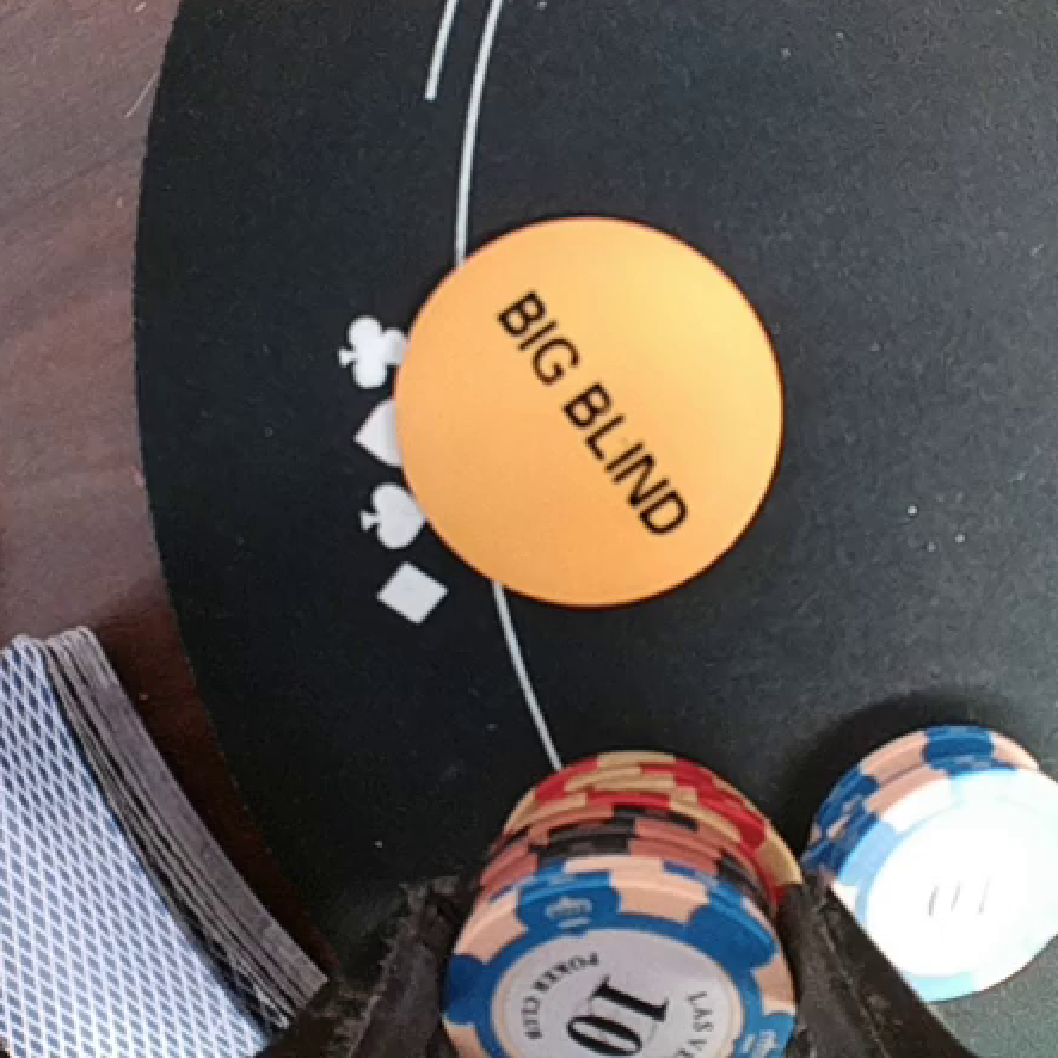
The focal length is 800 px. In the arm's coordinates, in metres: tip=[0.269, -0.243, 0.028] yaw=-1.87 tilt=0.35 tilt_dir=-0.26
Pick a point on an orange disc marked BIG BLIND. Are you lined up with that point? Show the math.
Orange disc marked BIG BLIND: at (591, 395)
Going straight down, the gripper lands at: (618, 918)
Error right in the picture ≈ -0.003 m
Error up in the picture ≈ 0.065 m
Picture right, in the arm's axes = (cos(yaw), sin(yaw)) = (cos(-1.87), sin(-1.87)) = (-0.295, -0.956)
Picture up, in the arm's axes = (-sin(yaw), cos(yaw)) = (0.956, -0.295)
Move = error right · picture right + error up · picture up = -0.003 · (-0.295, -0.956) + 0.065 · (0.956, -0.295) = (0.063, -0.016) m
New position = tip + move = (0.269, -0.243) + (0.063, -0.016) = (0.332, -0.259) m
Distance to move = √(0.063² + (-0.016)²) = 0.065 m
Lined up (within 0.02 m)? 0.065 ≥ 0.02, so no
